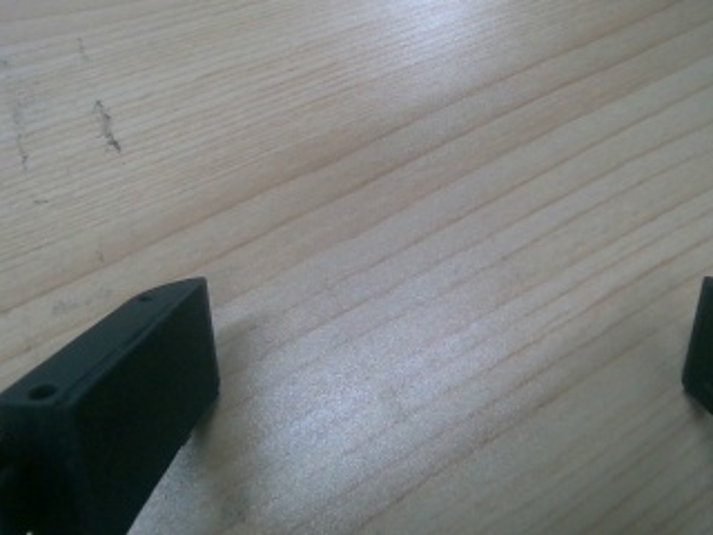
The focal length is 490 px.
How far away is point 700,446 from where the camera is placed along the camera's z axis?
0.315ft

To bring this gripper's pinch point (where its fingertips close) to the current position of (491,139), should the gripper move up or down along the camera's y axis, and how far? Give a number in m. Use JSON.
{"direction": "up", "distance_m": 0.044}

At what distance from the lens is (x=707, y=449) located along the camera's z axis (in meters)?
0.096

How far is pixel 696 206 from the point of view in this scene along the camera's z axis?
11.9 cm

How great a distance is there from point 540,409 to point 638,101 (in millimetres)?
97

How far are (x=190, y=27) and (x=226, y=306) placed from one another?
0.094 metres

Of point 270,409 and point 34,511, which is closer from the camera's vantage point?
point 34,511

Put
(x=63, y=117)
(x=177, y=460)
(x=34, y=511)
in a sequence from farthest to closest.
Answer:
1. (x=63, y=117)
2. (x=177, y=460)
3. (x=34, y=511)

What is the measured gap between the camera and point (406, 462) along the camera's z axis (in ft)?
0.327

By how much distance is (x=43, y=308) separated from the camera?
12.0 centimetres

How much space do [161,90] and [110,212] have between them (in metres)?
0.041

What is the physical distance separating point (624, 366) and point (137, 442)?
0.097 meters

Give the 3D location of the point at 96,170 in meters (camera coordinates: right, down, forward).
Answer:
(-0.069, -0.026, 0.135)

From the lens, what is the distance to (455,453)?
0.327 feet

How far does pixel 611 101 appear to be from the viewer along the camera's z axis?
0.136m

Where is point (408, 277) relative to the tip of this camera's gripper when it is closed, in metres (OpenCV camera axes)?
(-0.007, -0.005, 0.005)

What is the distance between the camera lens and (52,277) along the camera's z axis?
123 millimetres

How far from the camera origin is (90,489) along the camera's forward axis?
0.198 feet

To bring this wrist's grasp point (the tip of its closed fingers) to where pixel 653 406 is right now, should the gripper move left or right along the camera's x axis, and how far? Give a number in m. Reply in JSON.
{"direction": "right", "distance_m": 0.045}

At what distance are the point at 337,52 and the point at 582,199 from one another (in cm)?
8.5

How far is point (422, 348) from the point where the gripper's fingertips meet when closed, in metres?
0.012

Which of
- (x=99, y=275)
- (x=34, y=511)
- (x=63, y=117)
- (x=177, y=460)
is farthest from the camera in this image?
(x=63, y=117)

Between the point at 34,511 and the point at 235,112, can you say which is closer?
the point at 34,511

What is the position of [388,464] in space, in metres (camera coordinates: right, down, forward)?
(0.007, 0.041, 0.100)

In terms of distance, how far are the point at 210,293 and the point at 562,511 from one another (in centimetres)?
9.1

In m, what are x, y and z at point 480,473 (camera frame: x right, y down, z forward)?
(0.026, 0.043, 0.098)

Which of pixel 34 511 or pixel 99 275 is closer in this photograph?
pixel 34 511
